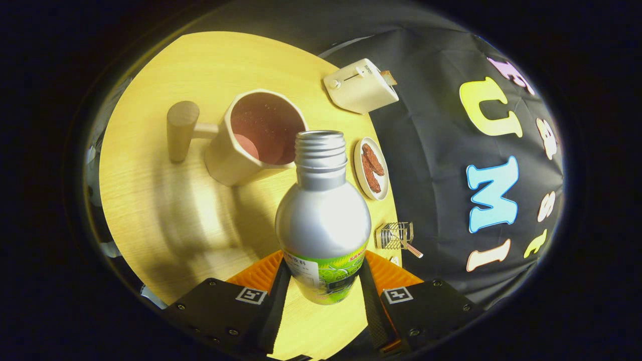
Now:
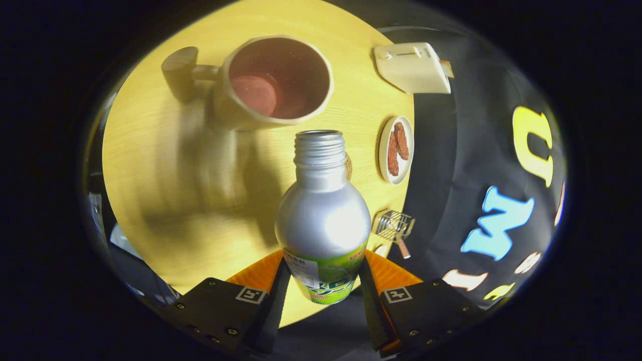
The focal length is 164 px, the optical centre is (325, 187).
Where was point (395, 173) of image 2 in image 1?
[378, 190]
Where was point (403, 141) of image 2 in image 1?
[374, 159]
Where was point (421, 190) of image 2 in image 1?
[407, 197]
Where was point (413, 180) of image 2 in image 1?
[396, 191]
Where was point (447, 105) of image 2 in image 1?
[400, 112]
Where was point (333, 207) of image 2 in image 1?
moved
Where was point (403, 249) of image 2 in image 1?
[414, 251]
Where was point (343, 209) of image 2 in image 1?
moved
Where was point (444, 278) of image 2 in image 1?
[469, 261]
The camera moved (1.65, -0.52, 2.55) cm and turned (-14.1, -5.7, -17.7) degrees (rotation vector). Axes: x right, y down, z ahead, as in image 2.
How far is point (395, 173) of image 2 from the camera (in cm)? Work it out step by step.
In image 1: (378, 190)
Lens distortion: small
Without the rotation = (378, 190) rotated by (14.1, 5.7, 17.7) degrees = (400, 169)
Shift in x = 400 − 395 = 5 px, too small to triangulate
Depth ≈ 39.1 cm
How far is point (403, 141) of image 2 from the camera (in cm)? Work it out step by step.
In image 1: (374, 159)
Lens distortion: too large to triangulate
Depth ≈ 39.0 cm
